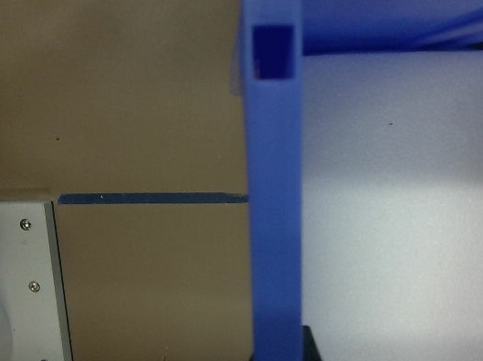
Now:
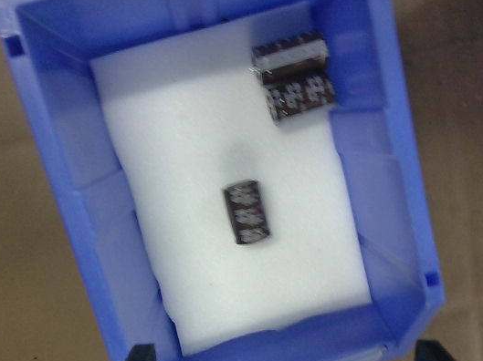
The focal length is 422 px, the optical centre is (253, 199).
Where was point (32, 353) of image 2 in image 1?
[57, 134]
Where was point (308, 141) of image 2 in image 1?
out of view
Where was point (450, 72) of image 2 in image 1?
out of view
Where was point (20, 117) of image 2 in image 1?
out of view
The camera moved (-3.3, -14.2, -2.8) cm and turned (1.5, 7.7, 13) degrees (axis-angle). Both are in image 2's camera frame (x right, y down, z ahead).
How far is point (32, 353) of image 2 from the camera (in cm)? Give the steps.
Same point in image 1: (57, 134)
Lens distortion: small
Without the rotation = (57, 134) rotated by (-1.5, -7.7, -13) degrees = (-25, 196)
Parallax in y = 196 - 353 = -157 px
Pixels from centre = 196 - 199 = -3 px
Depth = (focal length · move down - pixels from centre · move ahead) / parallax = (422 · (-14.2) - (-3) · (-2.8)) / (-157) = (-5992.4 - 8.4) / (-157) = -6000.8 / (-157) = 38.2 cm
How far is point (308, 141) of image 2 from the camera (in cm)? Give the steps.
Same point in image 1: out of view, so can't triangulate
Depth ≈ 36.8 cm
